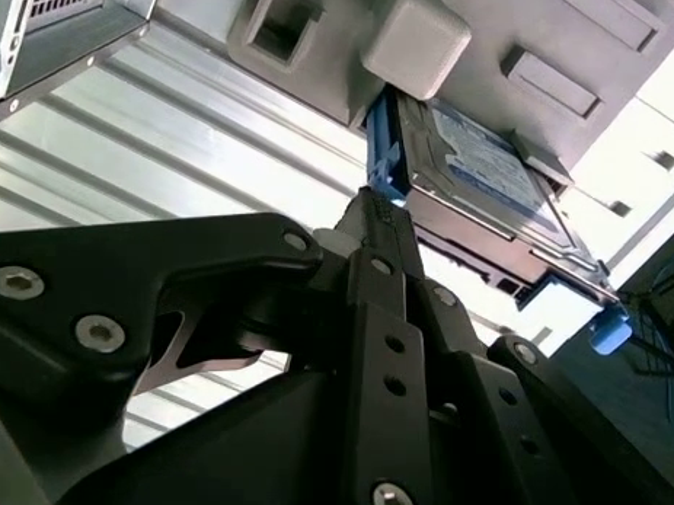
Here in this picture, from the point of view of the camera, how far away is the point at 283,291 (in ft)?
0.377

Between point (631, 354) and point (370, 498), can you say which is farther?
point (631, 354)

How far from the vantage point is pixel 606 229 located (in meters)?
0.385

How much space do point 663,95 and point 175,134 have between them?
11.54 inches

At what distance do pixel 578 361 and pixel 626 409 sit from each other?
0.233 meters

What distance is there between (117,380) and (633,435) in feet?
5.985

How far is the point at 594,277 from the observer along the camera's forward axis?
0.757 ft

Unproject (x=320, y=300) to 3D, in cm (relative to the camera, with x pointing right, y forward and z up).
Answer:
(-0.3, 11.7, -1.0)

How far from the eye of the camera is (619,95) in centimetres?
33.0

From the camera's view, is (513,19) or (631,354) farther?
(631,354)

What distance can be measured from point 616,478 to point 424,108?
23.0cm

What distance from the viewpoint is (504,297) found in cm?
41.6

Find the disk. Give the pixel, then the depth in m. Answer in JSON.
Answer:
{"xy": [482, 166], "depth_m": 0.268}

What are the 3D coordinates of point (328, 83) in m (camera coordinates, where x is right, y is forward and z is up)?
(-0.005, 0.336, 0.098)

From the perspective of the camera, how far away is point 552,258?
0.223 metres

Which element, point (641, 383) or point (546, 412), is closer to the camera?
point (546, 412)

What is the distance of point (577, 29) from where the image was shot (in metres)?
0.310

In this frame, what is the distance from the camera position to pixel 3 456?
72 millimetres
